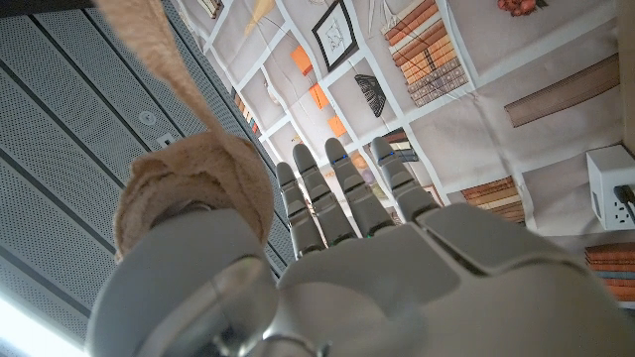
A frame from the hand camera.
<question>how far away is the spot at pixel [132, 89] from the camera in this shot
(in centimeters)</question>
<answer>117.7 cm.</answer>
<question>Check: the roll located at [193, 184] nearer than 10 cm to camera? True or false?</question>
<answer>True.</answer>
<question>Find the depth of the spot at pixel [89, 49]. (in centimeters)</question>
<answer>108.2 cm.</answer>
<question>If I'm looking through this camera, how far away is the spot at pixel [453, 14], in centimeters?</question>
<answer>41.7 cm.</answer>
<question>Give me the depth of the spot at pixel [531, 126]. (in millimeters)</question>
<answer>448 mm.</answer>
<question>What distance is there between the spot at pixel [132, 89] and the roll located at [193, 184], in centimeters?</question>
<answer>150.6 cm.</answer>
